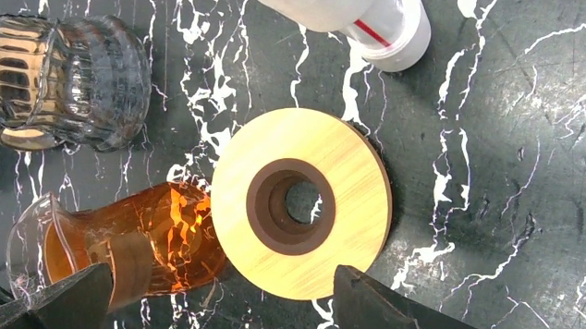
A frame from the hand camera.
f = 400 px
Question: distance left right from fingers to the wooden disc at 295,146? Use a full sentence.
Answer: The sideways correction needed to align the end effector with the wooden disc at 295,146 is 4.2 centimetres right.

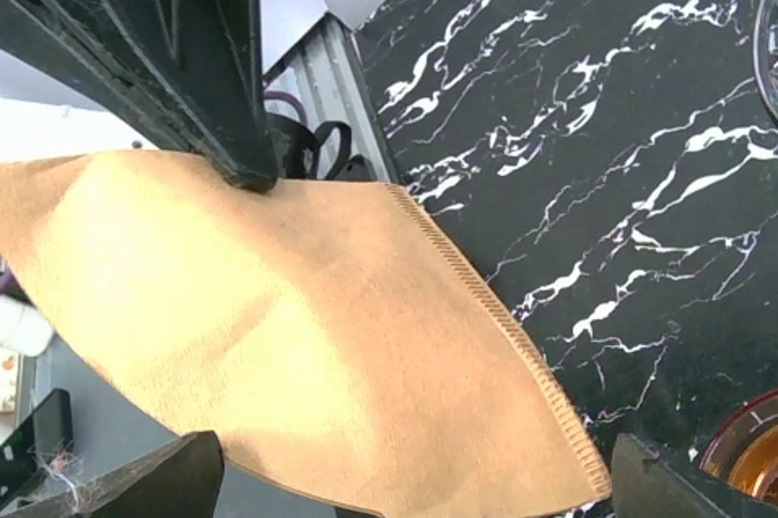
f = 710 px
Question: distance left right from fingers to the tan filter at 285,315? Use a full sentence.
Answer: The sideways correction needed to align the end effector with the tan filter at 285,315 is 2.7 centimetres left.

